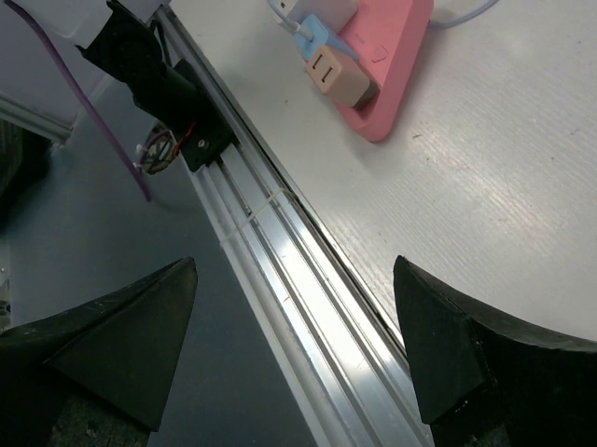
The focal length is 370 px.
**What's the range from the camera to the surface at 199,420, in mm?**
338 mm

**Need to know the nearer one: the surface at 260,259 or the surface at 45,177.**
the surface at 260,259

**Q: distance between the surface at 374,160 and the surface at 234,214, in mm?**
161 mm

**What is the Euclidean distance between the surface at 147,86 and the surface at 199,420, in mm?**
349 mm

